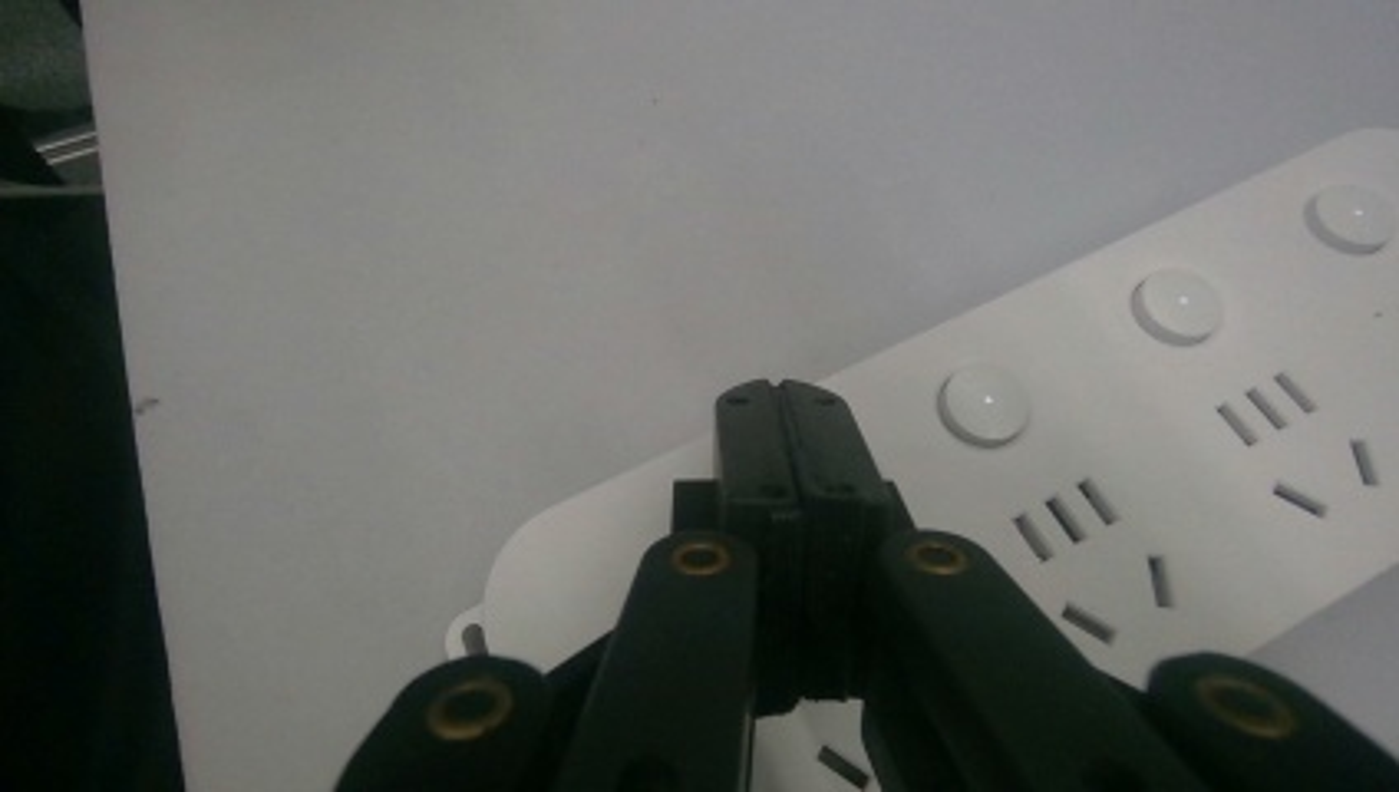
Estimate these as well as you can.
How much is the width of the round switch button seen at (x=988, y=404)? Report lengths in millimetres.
~15 millimetres.
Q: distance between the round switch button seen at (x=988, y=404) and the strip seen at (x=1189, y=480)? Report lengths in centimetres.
~3.3 centimetres.
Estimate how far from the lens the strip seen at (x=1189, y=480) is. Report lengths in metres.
~0.113 metres.
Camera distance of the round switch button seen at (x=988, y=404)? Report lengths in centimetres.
~11.8 centimetres.
